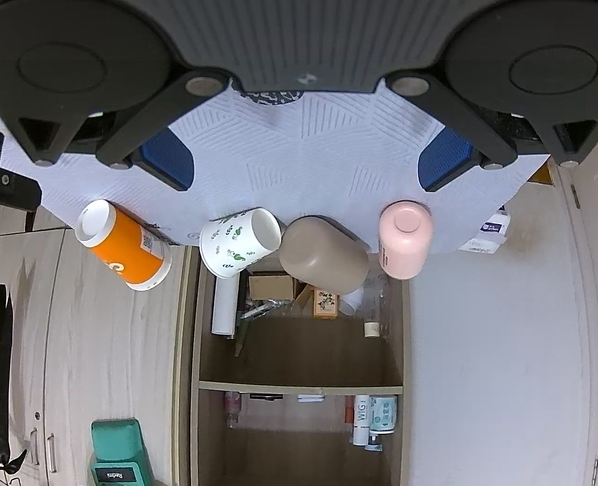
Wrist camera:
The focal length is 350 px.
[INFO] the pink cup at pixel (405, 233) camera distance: 34.4cm.
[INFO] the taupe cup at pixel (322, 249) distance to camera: 38.4cm.
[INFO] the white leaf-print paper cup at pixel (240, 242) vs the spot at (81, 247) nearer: The white leaf-print paper cup at pixel (240, 242).
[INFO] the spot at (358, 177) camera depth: 33.1cm.
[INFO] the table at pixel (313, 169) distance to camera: 32.4cm.
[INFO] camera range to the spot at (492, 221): 86.9cm.
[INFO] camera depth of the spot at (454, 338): 107.4cm.
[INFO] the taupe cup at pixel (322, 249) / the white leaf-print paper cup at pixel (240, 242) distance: 9.1cm.
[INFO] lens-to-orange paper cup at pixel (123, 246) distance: 39.7cm.
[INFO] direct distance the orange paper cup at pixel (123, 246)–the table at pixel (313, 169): 25.3cm.
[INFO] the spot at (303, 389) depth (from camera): 70.8cm.
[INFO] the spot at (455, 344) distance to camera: 106.5cm.
